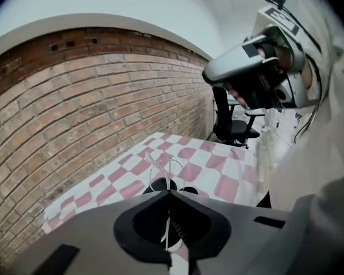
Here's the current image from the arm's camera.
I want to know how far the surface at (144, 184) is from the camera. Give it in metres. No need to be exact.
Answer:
~0.31 m
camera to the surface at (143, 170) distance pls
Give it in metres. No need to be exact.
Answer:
~0.36 m
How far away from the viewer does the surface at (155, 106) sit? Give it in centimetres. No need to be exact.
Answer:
~65 cm
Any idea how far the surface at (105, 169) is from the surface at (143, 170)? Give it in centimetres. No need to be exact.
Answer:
~22 cm
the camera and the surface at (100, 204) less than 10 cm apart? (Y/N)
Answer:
N
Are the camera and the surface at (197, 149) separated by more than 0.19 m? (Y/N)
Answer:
Y
